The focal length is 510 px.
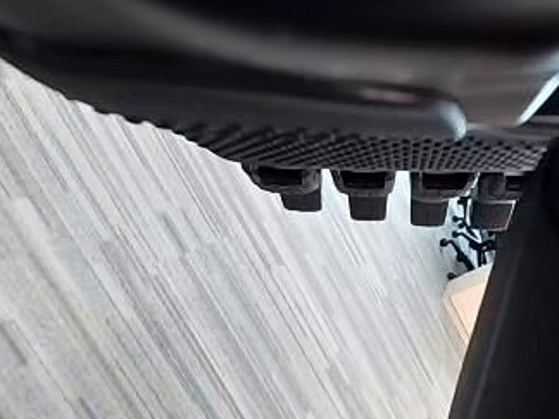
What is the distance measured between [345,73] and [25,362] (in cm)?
88.7

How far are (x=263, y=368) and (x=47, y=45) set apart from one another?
1.196 meters

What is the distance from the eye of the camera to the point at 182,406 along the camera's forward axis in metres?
0.992

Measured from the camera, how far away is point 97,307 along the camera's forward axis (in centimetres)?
96.1

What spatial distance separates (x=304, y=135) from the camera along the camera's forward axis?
83 mm

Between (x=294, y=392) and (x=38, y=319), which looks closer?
(x=38, y=319)

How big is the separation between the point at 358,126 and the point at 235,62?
0.016m

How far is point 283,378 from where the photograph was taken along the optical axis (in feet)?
4.072

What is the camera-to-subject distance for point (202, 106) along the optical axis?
67 millimetres

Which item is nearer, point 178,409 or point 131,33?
point 131,33

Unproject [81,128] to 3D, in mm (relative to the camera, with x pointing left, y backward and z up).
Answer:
(362, -1122, 150)

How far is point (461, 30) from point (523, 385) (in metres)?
0.041

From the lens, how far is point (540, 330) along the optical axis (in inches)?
2.14

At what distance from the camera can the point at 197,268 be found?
1.183 metres

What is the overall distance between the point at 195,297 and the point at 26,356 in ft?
1.161

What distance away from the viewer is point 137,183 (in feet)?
3.814

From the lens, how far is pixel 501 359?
2.39 inches

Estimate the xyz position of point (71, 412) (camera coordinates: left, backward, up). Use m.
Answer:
(0.301, -0.843, -0.306)

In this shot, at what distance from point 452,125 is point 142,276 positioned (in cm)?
104.7

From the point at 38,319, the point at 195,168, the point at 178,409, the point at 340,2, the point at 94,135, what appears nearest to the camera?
the point at 340,2

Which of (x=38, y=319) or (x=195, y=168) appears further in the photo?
(x=195, y=168)

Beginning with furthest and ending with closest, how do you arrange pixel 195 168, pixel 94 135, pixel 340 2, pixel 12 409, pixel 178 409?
pixel 195 168 → pixel 94 135 → pixel 178 409 → pixel 12 409 → pixel 340 2

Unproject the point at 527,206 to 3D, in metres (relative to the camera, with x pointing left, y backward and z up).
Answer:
(-0.031, -0.060, 0.001)
